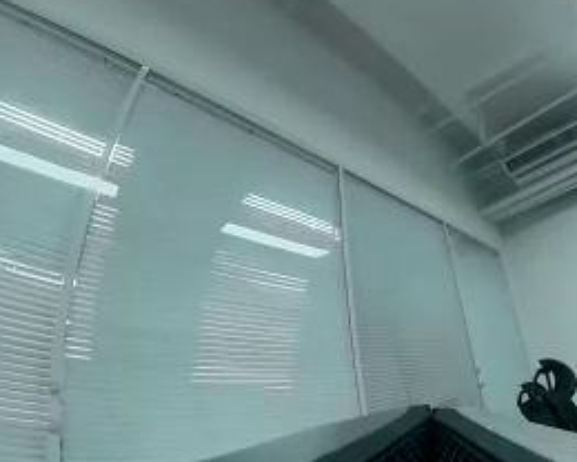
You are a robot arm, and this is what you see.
1. How far is the surface at (462, 1) from where the picture was taken, in metres?
about 1.87 m
2. Need to know the nearer one: the surface at (296, 181) or the surface at (456, 203).
the surface at (296, 181)
3. Please tell me the depth of the surface at (511, 21) as seen from the camera. Give it in metres.
about 1.88 m
4. Tell me the distance from the viewpoint to the surface at (436, 216). Give it in metres.
about 2.41 m
5. Report the depth value at the surface at (262, 56). Give it in metres.
about 1.94 m
6. The surface at (333, 403) — depth, in metres?
about 1.30 m
7. Estimate the distance that separates the surface at (262, 56) and the surface at (462, 1). Give it in metres.
about 1.42 m
8. Calculate the distance from the surface at (296, 181) to the surface at (511, 21). Give it in metres.
about 2.02 m
